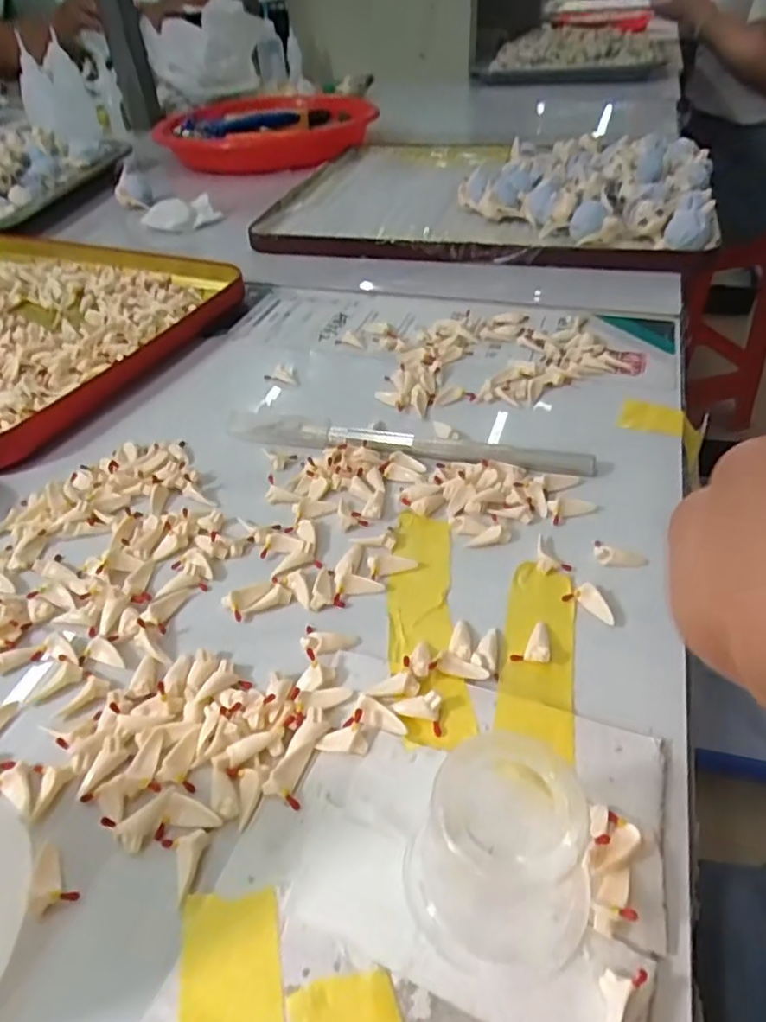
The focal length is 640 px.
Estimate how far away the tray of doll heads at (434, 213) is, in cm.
47.8
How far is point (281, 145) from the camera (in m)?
0.626
